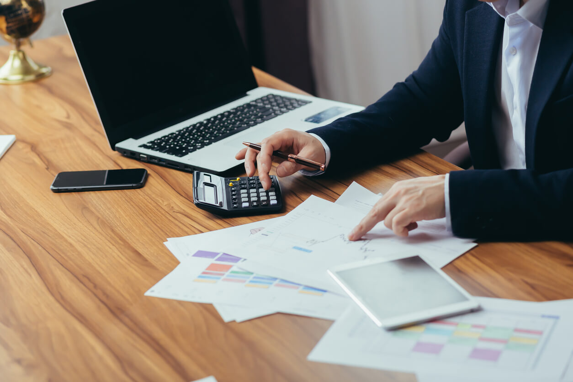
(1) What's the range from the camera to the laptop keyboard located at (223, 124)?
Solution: Approximately 1.37 m.
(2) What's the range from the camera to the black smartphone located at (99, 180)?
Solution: Approximately 1.22 m.
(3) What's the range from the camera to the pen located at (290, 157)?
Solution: Approximately 1.18 m.
